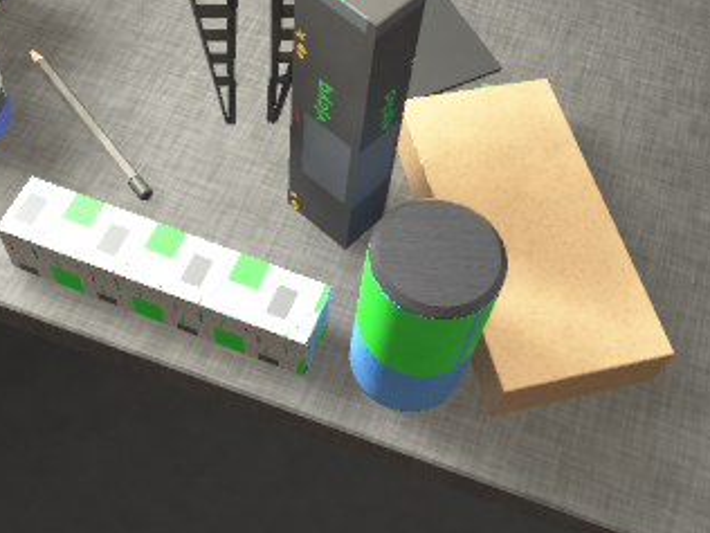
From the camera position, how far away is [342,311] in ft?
1.807

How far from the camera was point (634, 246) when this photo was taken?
0.591m

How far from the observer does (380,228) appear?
0.438 m

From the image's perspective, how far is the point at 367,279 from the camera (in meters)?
0.442

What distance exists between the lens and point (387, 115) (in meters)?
0.484

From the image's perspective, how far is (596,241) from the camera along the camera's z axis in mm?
546

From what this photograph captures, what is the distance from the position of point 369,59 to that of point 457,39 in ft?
0.839

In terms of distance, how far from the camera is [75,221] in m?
0.517

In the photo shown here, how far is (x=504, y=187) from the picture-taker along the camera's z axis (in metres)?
0.560

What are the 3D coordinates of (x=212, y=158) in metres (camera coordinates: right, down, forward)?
(-0.092, -0.069, 0.599)

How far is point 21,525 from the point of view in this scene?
1.258m

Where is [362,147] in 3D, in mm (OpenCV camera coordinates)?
(4, -62, 486)

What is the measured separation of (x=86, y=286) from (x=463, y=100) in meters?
0.258

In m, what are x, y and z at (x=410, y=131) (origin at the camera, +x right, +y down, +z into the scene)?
(0.034, -0.084, 0.577)

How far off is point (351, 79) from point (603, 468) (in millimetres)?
254
